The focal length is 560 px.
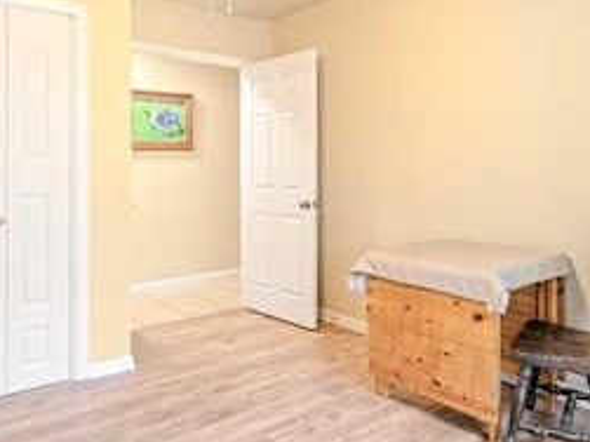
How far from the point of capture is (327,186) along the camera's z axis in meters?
4.45

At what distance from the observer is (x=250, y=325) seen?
4513 millimetres

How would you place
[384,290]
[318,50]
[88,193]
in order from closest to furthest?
[384,290], [88,193], [318,50]

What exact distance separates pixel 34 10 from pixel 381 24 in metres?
2.13

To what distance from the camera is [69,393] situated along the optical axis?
10.9 ft

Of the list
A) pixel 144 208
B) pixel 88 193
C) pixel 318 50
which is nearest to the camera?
pixel 88 193

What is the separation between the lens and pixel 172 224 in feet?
19.7

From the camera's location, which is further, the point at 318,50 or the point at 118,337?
the point at 318,50

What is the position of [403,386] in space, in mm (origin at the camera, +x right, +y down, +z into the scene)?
(577, 830, 2872)

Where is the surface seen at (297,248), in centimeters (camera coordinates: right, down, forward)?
(6, 19, 438)

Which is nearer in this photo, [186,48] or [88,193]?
[88,193]

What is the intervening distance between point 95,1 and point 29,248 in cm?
147

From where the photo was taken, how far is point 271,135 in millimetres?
4583

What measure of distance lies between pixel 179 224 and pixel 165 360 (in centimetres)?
244

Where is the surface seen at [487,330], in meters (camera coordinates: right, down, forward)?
(0.86, 0.47, 2.40)

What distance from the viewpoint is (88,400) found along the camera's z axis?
3.21 metres

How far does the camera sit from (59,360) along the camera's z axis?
11.4 feet

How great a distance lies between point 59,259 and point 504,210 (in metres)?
2.56

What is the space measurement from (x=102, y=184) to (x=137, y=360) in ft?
3.78

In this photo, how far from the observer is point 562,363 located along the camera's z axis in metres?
2.14

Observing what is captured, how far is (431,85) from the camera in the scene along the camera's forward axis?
3.47m

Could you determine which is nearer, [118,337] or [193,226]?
[118,337]

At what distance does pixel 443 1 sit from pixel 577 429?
250cm
